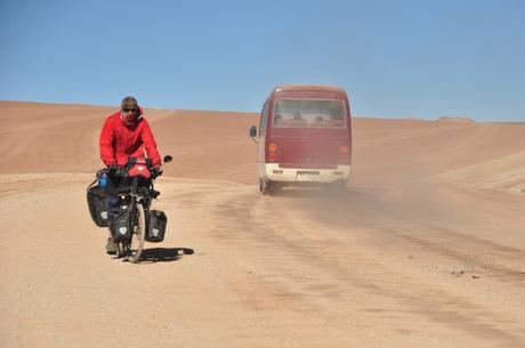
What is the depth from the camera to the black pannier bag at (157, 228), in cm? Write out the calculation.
Edge pixels: (157, 209), (156, 242)
Physical size across the line of sight ≈ 36.0 cm
Size in pixels = sqrt((157 - 156)^2 + (242 - 209)^2) = 33 px
Focal length ≈ 1510 px
Depth = focal length * physical size / size in pixels = 1510 * 36.0 / 33 = 1647.3 cm
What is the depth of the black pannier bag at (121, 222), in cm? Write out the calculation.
Edge pixels: (120, 208), (120, 242)
Physical size across the line of sight ≈ 36.9 cm
Size in pixels = 242 - 208 = 34 px
Depth = focal length * physical size / size in pixels = 1510 * 36.9 / 34 = 1638.8 cm
